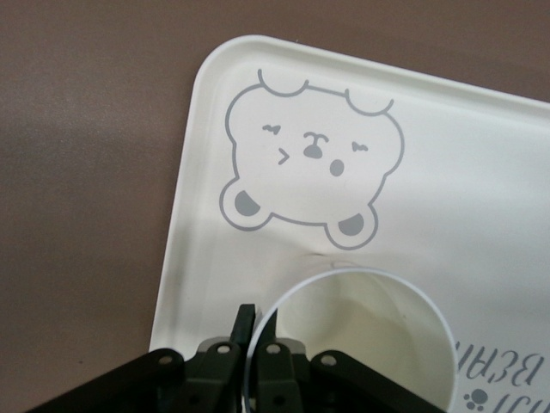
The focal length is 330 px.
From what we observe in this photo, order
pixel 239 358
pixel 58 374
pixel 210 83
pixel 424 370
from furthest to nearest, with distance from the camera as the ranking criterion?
1. pixel 58 374
2. pixel 210 83
3. pixel 424 370
4. pixel 239 358

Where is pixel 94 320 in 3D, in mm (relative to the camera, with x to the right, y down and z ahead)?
(-111, 67, 200)

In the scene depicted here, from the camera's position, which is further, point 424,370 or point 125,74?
point 125,74

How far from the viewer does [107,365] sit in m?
0.204

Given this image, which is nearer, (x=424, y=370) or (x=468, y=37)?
(x=424, y=370)

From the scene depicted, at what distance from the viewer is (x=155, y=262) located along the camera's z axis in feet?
0.649

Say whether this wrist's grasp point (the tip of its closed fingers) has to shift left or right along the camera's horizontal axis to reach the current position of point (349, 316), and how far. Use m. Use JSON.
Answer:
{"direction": "right", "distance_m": 0.053}

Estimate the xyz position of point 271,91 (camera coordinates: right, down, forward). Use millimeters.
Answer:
(-3, -66, 186)

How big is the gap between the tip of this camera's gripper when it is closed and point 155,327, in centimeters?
6.5

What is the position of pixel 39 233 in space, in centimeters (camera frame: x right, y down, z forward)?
(-13.9, 1.4, 19.3)

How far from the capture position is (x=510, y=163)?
198 millimetres

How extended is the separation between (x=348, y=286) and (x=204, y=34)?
6.51 inches

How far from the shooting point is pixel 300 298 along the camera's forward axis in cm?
19.8

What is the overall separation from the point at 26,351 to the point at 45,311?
29 millimetres

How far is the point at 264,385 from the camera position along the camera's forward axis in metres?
0.092

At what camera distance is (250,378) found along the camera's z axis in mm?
120

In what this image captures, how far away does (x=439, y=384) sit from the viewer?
0.457 ft

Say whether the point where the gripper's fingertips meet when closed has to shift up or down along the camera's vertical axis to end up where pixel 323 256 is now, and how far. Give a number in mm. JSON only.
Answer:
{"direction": "up", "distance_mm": 35}

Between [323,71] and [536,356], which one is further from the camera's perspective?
[536,356]

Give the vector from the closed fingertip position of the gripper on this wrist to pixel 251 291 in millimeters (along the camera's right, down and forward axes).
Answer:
(-5, -14, 34)

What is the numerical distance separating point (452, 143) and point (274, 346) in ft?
0.509

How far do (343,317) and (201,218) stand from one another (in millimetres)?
102

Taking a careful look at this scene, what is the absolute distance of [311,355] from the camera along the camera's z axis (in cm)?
19.3

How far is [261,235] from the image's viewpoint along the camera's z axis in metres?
0.195

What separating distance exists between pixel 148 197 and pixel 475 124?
196 millimetres

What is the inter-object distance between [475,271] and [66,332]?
9.97 inches

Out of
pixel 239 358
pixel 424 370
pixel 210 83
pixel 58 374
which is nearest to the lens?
pixel 239 358
